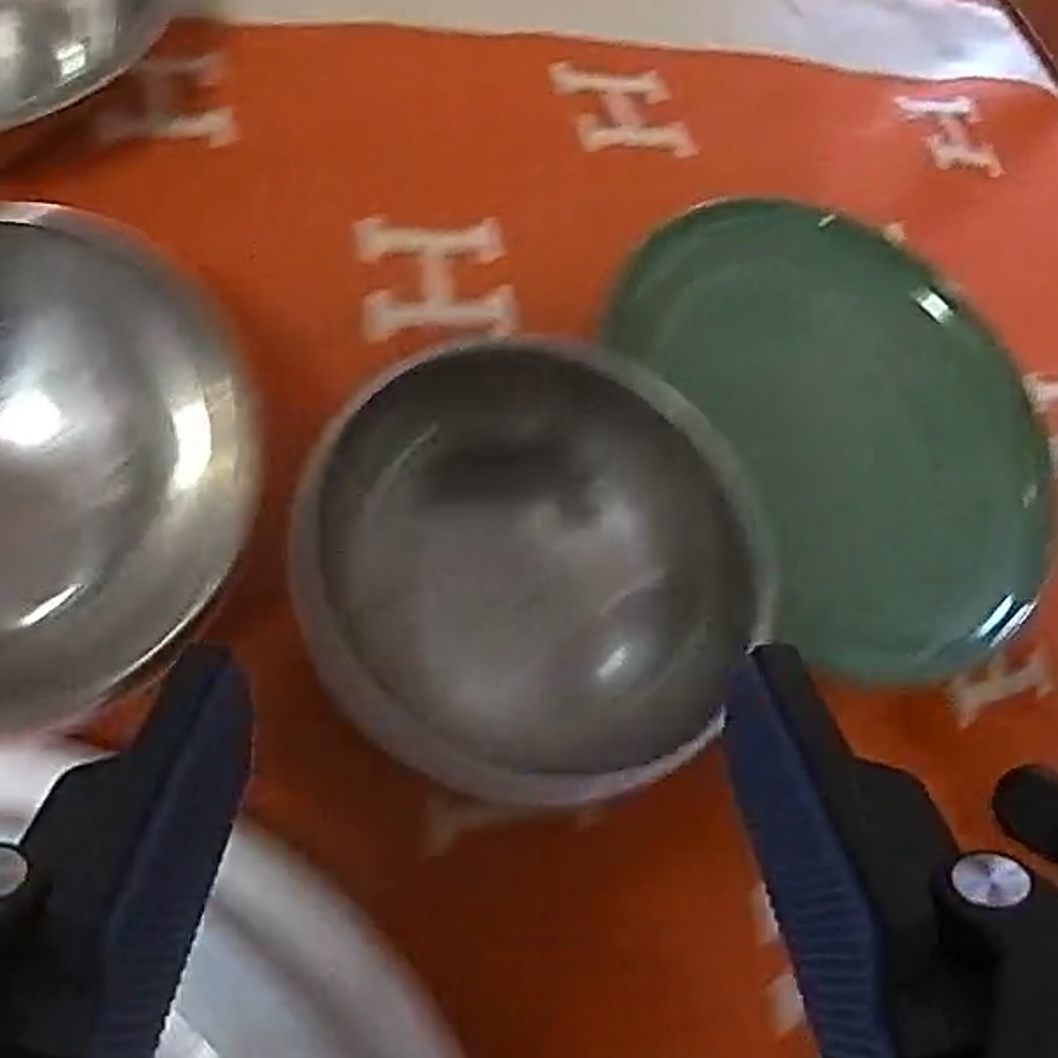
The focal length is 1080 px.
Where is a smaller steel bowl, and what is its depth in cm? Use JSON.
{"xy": [527, 558], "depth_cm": 25.9}
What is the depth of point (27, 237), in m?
0.231
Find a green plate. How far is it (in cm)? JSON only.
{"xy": [875, 408], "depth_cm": 35.1}
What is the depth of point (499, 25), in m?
0.409
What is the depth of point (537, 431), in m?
0.260
